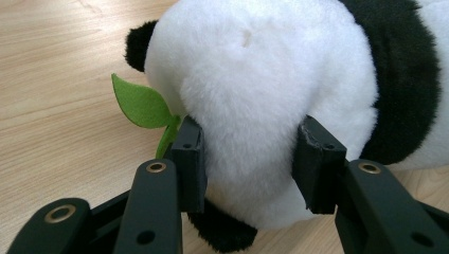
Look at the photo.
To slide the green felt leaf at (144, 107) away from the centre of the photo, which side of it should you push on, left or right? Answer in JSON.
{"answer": "right"}
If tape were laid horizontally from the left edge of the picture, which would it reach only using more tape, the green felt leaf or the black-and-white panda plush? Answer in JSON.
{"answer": "the black-and-white panda plush"}
